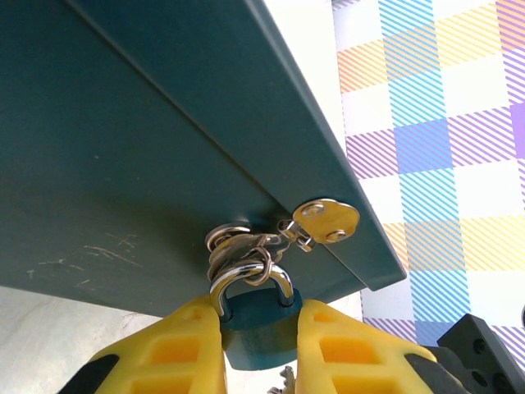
Is the small padlock at column 256, row 328 positioned less than 30 mm from the arm's fingertips? True or false? -> True.
Can you tell me the distance from the gripper's fingers to the blue painted box at column 123, row 164 in millimeters? A rough figure will do. Tell me briefly. -> Around 59 mm, I'd say.
